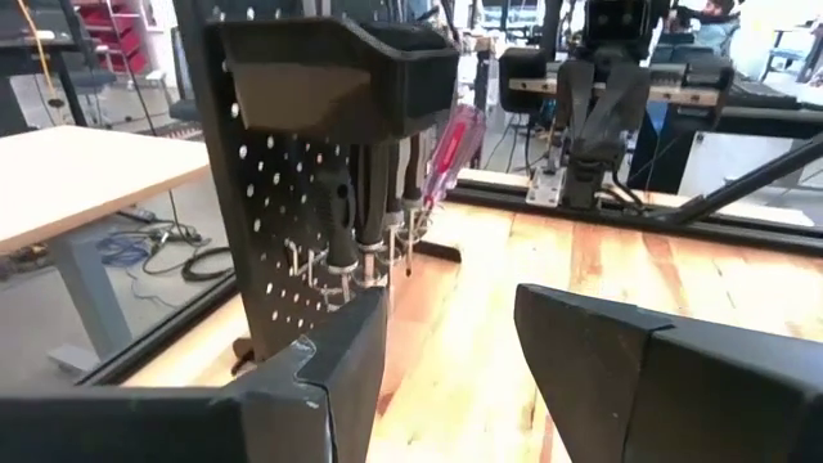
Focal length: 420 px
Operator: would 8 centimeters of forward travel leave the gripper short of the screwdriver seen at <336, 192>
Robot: yes
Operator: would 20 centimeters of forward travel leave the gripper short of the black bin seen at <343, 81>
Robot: no
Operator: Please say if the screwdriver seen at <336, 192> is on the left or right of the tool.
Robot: left
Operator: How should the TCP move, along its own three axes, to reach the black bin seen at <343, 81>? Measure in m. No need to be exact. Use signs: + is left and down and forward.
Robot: [+0.04, -0.06, +0.10]
